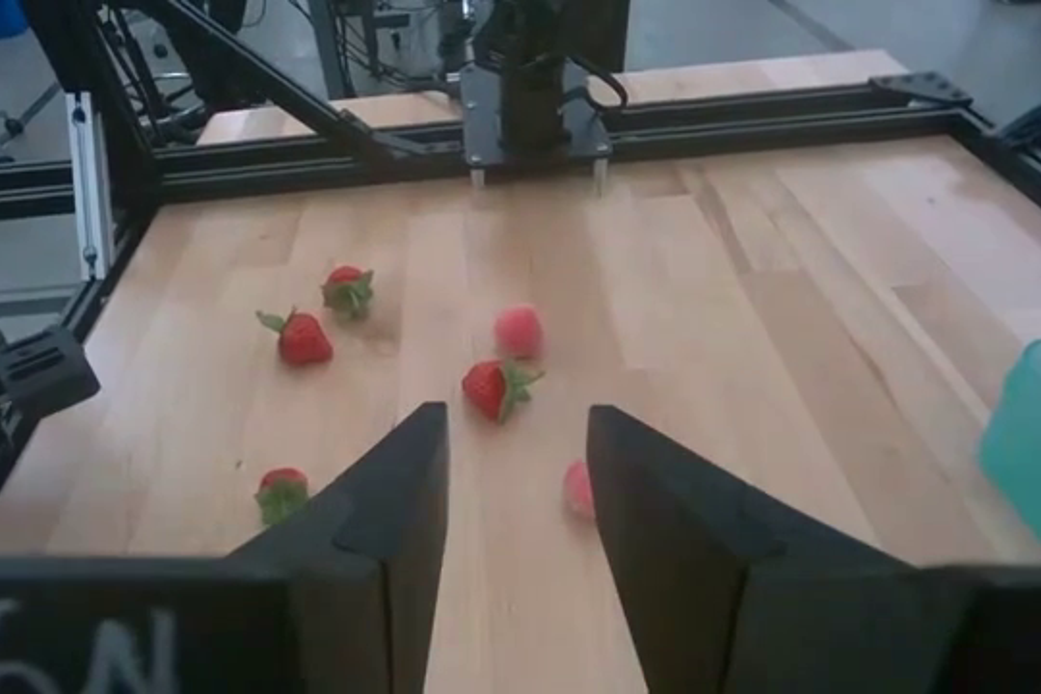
- For the shortest reach from an image edge to the glossy red strawberry @ [349, 282], should the arm enter from the left or right edge?
- Left
- If the image were flipped left-to-right, on which side of the glossy red strawberry @ [349, 282] would the pink berry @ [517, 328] be, left or right?
- Left
